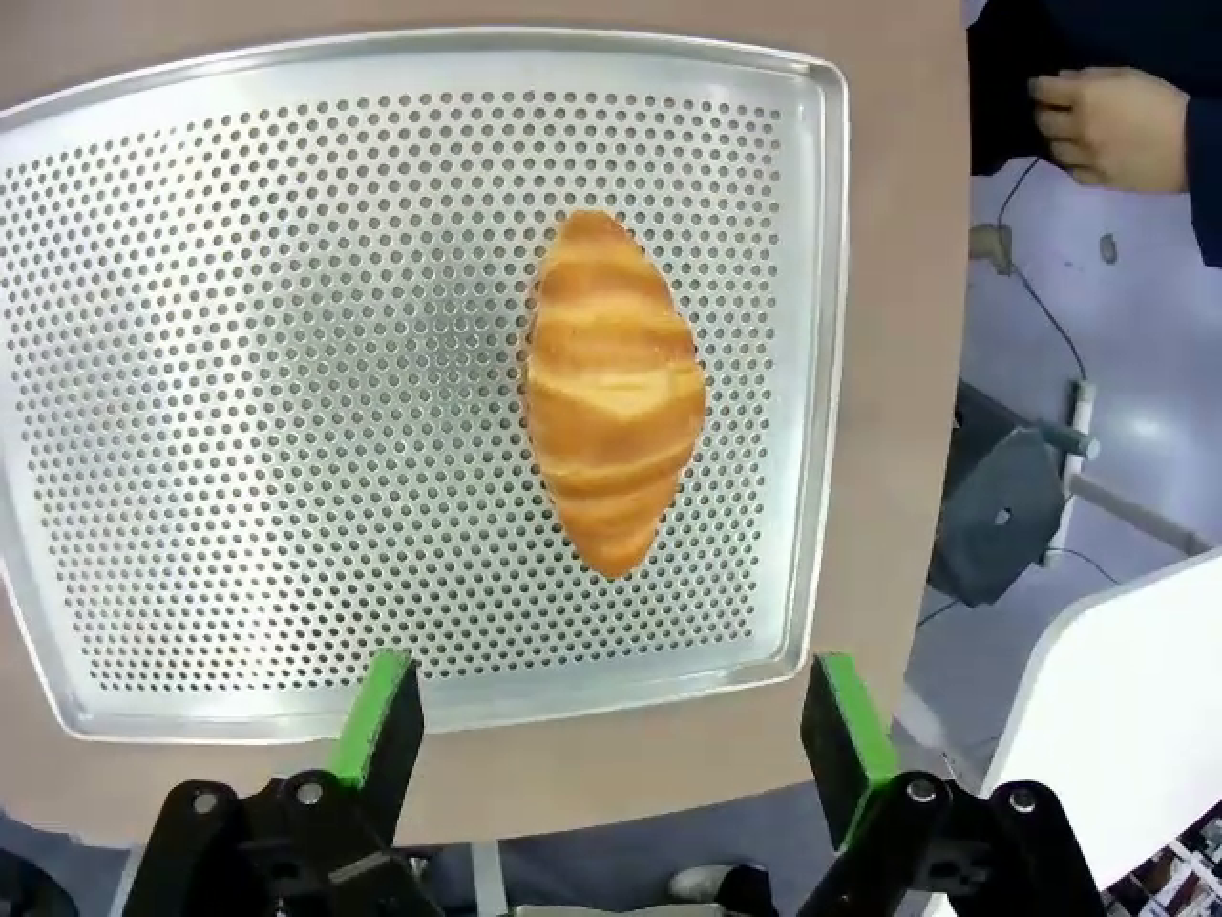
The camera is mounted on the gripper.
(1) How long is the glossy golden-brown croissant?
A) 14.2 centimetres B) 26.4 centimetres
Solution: A)
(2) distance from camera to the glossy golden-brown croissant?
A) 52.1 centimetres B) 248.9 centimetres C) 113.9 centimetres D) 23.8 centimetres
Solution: D)
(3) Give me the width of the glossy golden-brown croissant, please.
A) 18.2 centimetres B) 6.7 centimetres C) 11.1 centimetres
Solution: B)
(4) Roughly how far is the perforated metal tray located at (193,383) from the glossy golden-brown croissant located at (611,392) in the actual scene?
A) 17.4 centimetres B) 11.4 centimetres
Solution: A)
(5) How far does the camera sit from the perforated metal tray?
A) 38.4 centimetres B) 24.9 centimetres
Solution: B)
